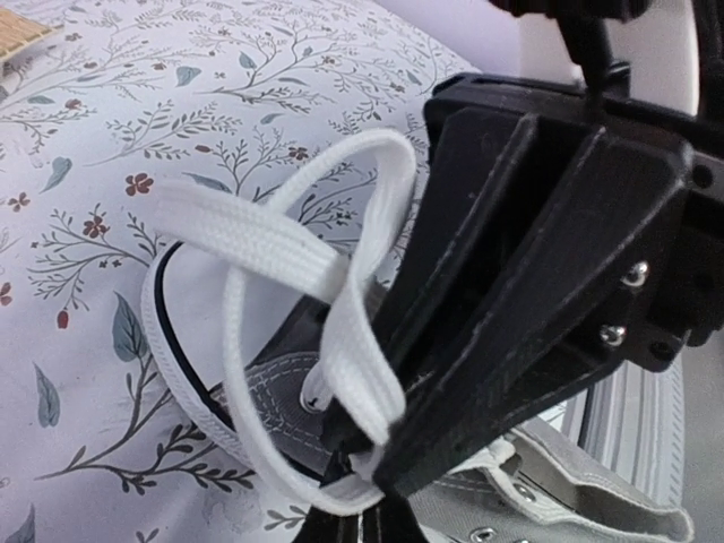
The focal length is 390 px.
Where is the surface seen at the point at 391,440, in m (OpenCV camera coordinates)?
(0.006, 0.030, 0.061)

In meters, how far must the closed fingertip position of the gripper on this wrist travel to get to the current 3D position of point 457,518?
0.049

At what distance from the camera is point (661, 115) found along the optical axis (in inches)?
2.59

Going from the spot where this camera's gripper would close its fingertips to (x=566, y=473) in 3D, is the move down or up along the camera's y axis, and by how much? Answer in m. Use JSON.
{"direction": "down", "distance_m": 0.021}

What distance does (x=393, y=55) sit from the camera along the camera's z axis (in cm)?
41.6

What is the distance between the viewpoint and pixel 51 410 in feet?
0.353

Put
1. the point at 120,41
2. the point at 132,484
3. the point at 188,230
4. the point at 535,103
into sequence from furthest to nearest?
the point at 120,41
the point at 132,484
the point at 535,103
the point at 188,230

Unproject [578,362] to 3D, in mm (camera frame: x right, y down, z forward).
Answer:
(53, 23, 82)

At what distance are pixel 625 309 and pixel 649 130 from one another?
39mm

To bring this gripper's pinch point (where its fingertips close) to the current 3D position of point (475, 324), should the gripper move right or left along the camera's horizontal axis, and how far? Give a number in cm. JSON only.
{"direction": "right", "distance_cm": 1.9}

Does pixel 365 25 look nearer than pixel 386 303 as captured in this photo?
No

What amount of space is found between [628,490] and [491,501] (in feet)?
0.258

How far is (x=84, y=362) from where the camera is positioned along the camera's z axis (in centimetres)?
12.4

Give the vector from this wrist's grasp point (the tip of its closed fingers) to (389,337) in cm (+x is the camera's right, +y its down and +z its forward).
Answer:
(0.5, -3.9, -2.6)

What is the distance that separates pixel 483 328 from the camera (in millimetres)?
61

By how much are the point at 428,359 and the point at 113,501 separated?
12.6 centimetres

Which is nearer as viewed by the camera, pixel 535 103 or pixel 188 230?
pixel 188 230

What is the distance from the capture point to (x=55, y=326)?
12.5cm

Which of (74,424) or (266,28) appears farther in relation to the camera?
(266,28)

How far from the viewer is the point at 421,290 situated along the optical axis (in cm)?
7.0

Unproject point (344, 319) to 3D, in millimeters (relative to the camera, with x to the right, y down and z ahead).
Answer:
(-2, 8, 60)

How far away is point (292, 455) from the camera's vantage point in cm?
10.9

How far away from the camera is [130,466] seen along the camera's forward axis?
0.111 meters

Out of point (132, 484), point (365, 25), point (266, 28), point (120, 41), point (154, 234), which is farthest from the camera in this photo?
point (365, 25)

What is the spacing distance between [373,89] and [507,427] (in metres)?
0.333

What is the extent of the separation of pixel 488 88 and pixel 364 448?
0.094 m

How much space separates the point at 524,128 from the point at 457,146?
0.016 meters
